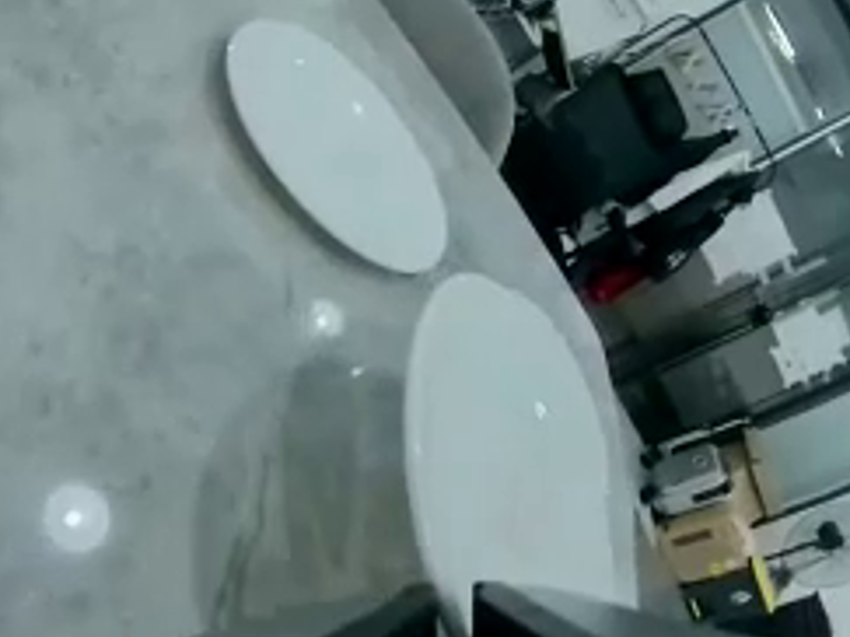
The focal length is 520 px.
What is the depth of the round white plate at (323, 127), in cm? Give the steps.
Actual span ≈ 14.7 cm
Edge pixels: (235, 32), (437, 256)
Span in pixels = √((437 - 235)² + (256 - 32)²) = 302 px
Distance = focal length × actual span / span in pixels = 520 × 14.7 / 302 = 25.3 cm
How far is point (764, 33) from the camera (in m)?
2.471
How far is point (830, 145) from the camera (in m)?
2.576
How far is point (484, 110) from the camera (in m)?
0.542
